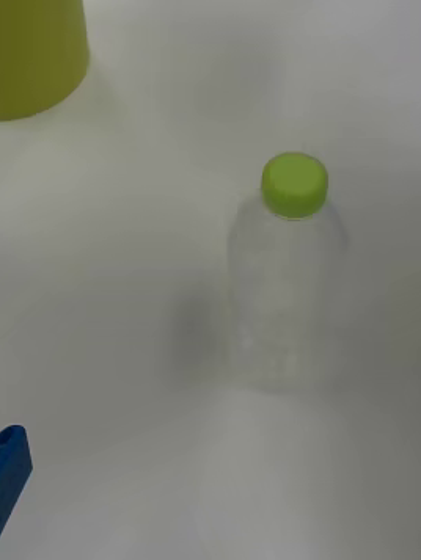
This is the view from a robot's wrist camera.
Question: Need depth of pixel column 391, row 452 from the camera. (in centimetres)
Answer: Roughly 41.8 centimetres.

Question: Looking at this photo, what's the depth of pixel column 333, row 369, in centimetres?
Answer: Roughly 45.0 centimetres.

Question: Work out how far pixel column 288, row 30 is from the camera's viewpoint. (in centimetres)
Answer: Roughly 64.0 centimetres.

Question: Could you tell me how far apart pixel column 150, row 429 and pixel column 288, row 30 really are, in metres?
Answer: Roughly 0.438 metres.

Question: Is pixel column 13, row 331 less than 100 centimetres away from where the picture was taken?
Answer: Yes.

